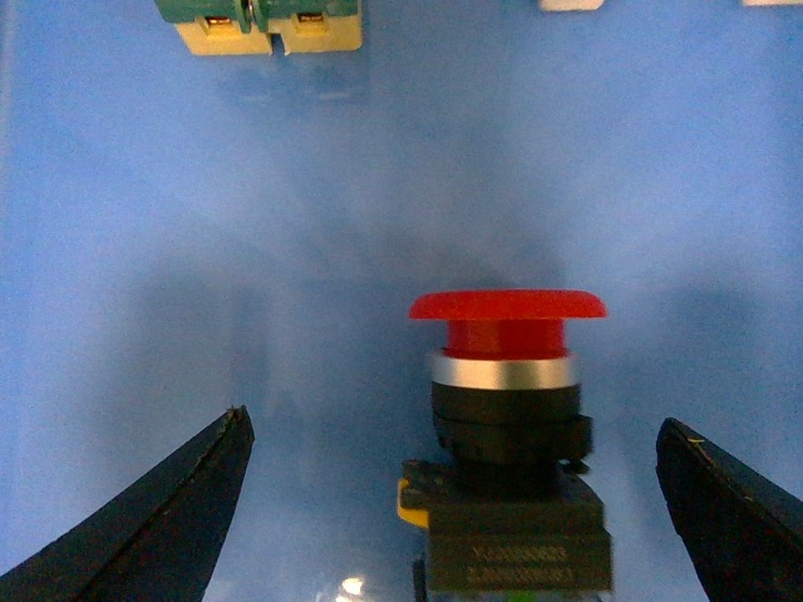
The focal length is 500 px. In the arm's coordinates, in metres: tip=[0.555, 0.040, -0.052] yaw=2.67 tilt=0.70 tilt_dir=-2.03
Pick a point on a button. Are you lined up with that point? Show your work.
Button: at (508, 378)
Where the gripper would land if lowered vertically: (444, 413)
Error right in the image ≈ 0.010 m
Error up in the image ≈ 0.006 m
Image right, in the arm's axes = (cos(yaw), sin(yaw)) = (cos(2.67), sin(2.67)) = (-0.891, 0.454)
Image up, in the arm's axes = (-sin(yaw), cos(yaw)) = (-0.454, -0.891)
Move = error right × image right + error up × image up = 0.010 × (-0.891, 0.454) + 0.006 × (-0.454, -0.891) = (-0.012, -0.001) m
Goal = tip + move = (0.555, 0.040) + (-0.012, -0.001) = (0.543, 0.039) m
Length of the move = √((-0.012)² + (-0.001)²) = 0.012 m
Lined up (within 0.02 m)? 0.012 < 0.02, so yes
